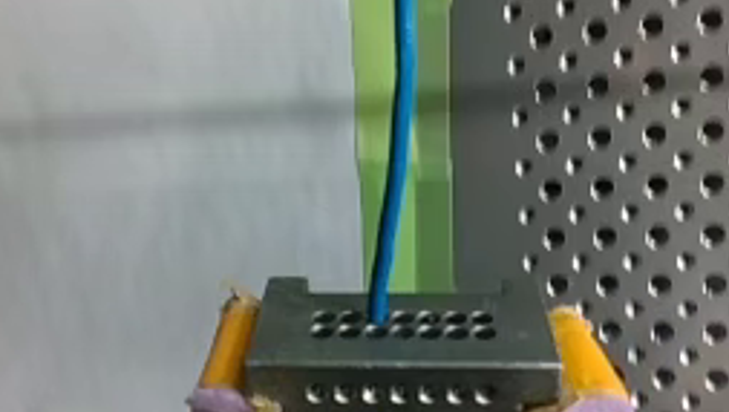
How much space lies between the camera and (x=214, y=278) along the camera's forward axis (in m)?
0.42

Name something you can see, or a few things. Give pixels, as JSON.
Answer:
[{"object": "blue cable", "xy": [404, 70]}, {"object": "grey perforated connector", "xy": [399, 347]}]

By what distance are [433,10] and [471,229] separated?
9.1 cm

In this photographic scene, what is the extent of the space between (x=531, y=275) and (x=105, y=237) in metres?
0.21

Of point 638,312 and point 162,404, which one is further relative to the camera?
point 162,404

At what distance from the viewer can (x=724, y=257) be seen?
0.33 metres

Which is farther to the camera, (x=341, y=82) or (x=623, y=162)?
(x=341, y=82)

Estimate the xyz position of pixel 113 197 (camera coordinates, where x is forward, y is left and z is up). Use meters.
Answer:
(0.424, 0.121, 0.004)

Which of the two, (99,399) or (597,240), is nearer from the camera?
(597,240)

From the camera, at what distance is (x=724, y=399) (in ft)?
1.14

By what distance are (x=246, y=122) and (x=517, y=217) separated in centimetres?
12.6

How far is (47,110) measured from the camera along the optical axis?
16.45 inches

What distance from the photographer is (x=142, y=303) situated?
439 millimetres

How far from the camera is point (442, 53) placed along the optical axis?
13.53 inches

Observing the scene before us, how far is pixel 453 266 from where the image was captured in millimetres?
368

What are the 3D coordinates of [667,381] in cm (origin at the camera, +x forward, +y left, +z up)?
(35.6, -12.5, -7.3)

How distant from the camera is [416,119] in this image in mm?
355

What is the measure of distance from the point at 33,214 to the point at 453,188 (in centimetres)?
22.1
